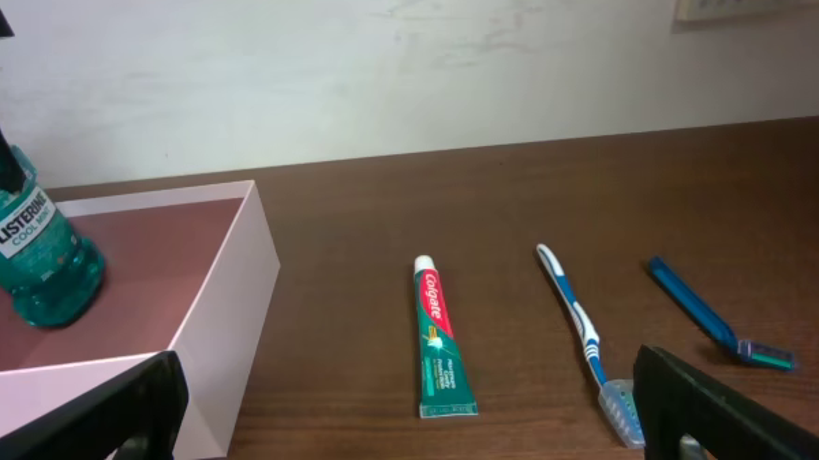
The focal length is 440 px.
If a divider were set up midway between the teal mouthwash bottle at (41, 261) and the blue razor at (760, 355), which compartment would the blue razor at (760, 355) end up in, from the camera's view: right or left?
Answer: right
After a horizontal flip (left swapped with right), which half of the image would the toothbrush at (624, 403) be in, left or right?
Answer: left
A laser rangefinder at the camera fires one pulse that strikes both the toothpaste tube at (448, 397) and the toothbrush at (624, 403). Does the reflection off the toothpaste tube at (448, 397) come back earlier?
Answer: no
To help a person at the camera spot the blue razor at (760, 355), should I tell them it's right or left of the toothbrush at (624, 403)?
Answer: right
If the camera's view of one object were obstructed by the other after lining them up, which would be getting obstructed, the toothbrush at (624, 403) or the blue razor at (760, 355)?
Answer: the blue razor
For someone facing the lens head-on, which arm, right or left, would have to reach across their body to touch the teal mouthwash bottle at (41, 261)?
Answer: left
